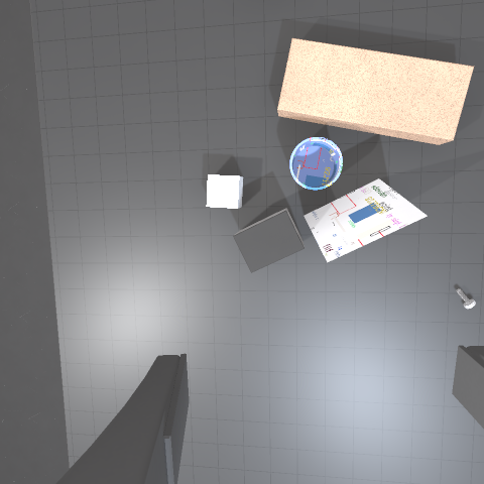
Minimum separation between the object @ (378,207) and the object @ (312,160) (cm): 2.1
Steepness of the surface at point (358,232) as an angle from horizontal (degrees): 70
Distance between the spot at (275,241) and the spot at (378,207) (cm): 10.5
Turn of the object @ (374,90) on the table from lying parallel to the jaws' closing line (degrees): 13
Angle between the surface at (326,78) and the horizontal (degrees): 0
